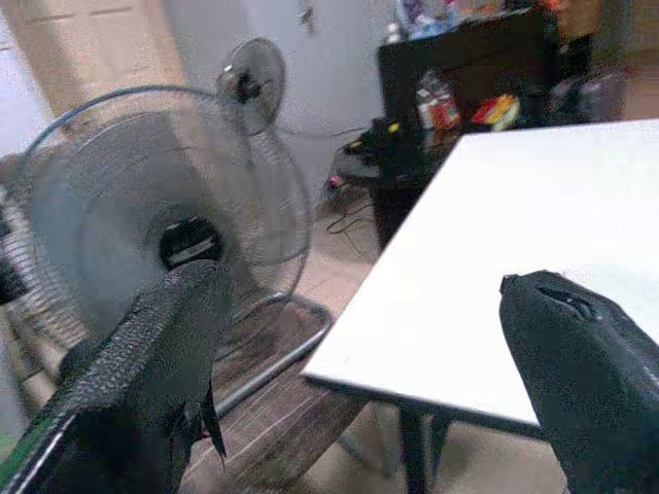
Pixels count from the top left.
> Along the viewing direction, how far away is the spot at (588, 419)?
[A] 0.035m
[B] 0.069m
B
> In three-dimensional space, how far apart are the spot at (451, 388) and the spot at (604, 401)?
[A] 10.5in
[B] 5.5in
A
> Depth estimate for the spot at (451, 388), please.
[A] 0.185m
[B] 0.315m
B
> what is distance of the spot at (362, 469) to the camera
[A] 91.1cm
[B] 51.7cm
A
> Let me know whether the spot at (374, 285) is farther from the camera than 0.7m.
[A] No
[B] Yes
A
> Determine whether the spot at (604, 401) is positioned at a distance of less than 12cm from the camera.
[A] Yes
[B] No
A
